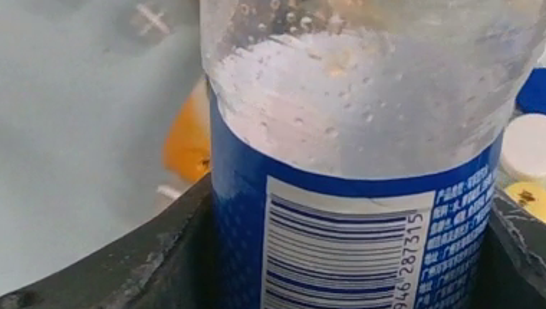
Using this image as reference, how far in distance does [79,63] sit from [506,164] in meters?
0.330

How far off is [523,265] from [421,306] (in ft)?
0.056

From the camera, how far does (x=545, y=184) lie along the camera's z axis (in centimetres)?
33.1

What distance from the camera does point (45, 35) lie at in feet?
1.711

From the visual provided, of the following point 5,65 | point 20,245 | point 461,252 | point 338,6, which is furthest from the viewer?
point 5,65

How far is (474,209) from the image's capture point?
89 millimetres

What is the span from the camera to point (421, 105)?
7.3 cm

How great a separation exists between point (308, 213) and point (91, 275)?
3.2 cm

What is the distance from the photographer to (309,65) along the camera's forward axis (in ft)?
0.237

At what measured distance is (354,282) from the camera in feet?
0.282

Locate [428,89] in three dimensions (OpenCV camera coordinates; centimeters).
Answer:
(1.9, -0.8, 7.3)

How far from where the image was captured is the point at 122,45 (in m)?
0.487

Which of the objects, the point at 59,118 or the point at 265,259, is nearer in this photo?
the point at 265,259

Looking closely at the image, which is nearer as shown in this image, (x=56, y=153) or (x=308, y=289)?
(x=308, y=289)

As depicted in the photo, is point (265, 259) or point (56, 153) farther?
point (56, 153)

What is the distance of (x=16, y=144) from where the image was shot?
1.585 feet

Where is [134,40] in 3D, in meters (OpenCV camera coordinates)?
(-0.104, -0.087, 0.483)

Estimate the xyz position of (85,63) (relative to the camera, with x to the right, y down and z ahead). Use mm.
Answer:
(-142, -70, 492)

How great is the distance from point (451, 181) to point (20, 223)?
0.421 metres

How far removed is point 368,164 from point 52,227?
401 mm

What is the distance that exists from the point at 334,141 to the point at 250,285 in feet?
0.105

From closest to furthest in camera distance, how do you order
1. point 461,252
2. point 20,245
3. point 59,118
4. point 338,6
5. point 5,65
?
point 338,6
point 461,252
point 20,245
point 59,118
point 5,65

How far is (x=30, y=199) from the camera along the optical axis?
459mm
